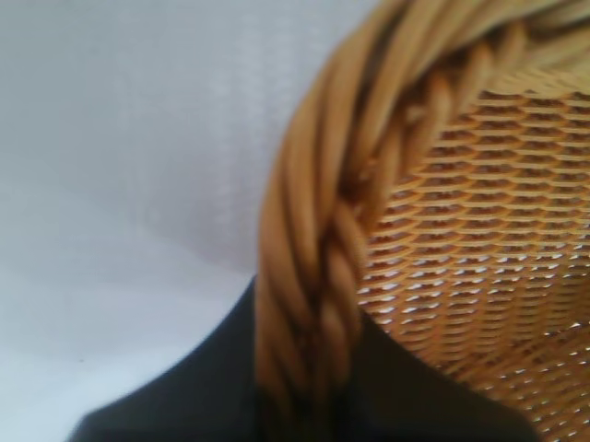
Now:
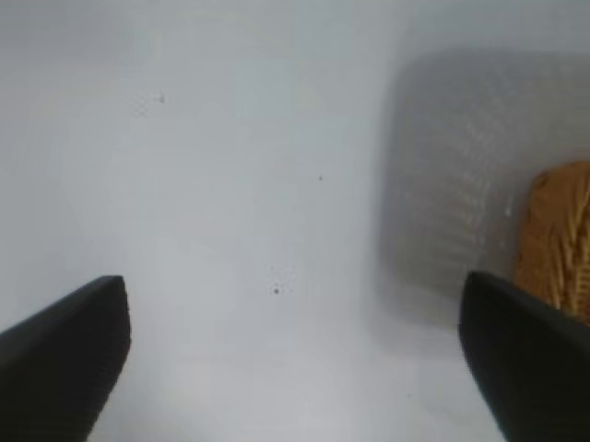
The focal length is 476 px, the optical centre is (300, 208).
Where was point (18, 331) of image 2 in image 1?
on the gripper
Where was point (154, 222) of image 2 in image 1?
out of view
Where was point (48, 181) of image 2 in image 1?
out of view
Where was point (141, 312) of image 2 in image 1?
out of view
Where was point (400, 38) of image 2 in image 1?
out of view
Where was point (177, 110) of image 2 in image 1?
out of view
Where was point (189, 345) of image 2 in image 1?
out of view
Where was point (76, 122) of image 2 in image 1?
out of view
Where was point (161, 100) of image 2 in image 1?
out of view
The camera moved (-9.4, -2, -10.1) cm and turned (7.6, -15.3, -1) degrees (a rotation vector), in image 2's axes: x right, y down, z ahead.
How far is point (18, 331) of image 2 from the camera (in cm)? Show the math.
Same point in image 1: it moves with the camera, so can't triangulate
Estimated depth: about 9.0 cm
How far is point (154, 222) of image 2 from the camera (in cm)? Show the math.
Same point in image 1: out of view, so can't triangulate
Estimated depth: about 28.4 cm
